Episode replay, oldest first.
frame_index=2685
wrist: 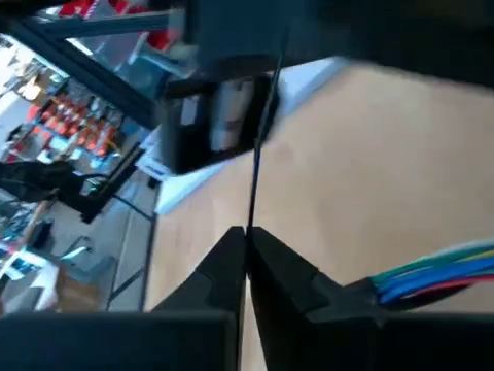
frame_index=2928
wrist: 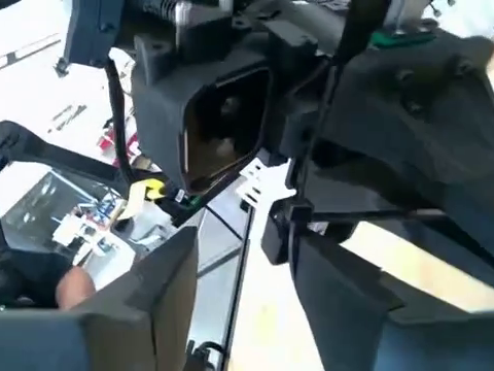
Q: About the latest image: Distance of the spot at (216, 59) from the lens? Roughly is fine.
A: 112 mm, roughly.
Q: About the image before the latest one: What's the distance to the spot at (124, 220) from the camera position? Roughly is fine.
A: Somewhere near 3448 mm.
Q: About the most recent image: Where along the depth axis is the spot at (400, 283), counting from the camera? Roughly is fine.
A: It's roughly 70 mm from the lens.
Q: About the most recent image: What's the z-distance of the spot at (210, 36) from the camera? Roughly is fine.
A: The depth is 110 mm.
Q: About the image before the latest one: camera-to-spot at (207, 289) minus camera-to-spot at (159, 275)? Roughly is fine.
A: Roughly -239 mm.
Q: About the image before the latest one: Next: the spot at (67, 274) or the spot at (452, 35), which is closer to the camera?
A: Pretty sure it's the spot at (452, 35).
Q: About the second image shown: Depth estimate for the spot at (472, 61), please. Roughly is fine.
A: Approximately 107 mm.
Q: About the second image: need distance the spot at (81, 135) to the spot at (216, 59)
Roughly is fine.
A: Roughly 3503 mm in a straight line.
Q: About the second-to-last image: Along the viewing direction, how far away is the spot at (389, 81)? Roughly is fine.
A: 211 mm or so.
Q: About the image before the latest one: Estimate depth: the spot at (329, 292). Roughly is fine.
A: The camera is 66 mm from the spot at (329, 292).
